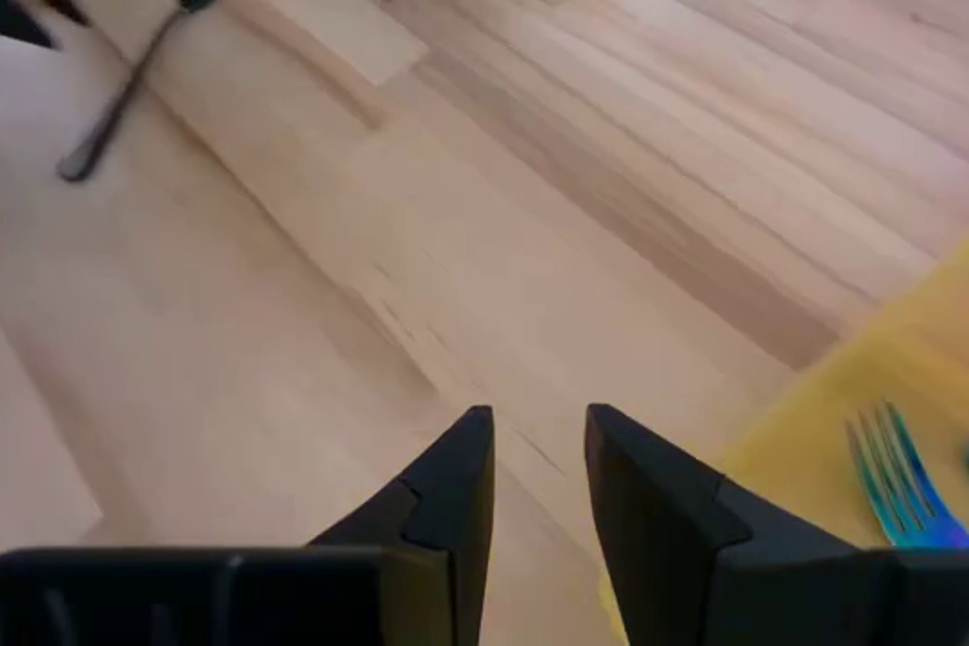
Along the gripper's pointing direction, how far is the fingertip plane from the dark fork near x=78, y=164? about 0.247m
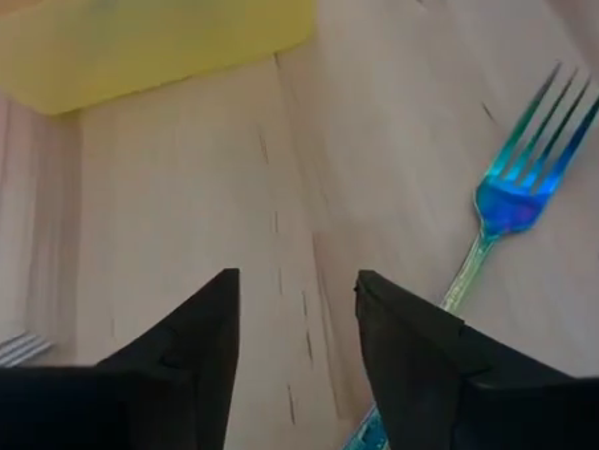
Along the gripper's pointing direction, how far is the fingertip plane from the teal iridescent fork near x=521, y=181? about 0.070m
